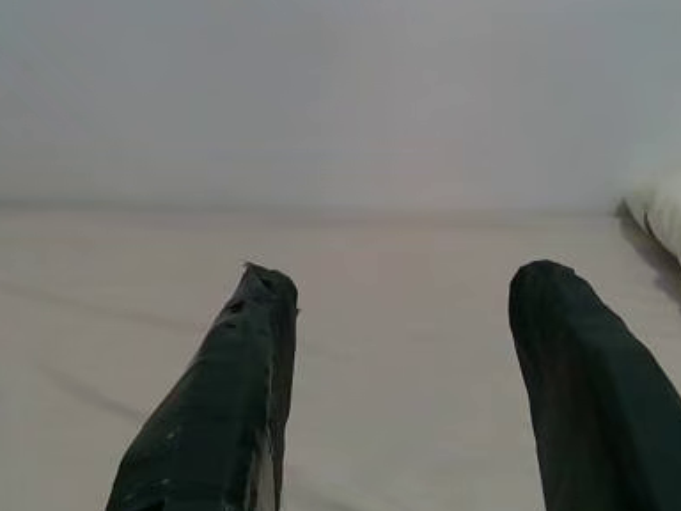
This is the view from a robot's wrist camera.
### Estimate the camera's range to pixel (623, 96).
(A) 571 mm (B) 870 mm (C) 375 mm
(B) 870 mm

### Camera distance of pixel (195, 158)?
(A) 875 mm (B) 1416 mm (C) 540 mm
(A) 875 mm

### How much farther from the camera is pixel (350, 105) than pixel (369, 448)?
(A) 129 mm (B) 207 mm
(B) 207 mm

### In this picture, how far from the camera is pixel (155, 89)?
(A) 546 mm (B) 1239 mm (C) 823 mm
(C) 823 mm

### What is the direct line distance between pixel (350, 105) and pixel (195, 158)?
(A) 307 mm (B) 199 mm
(B) 199 mm

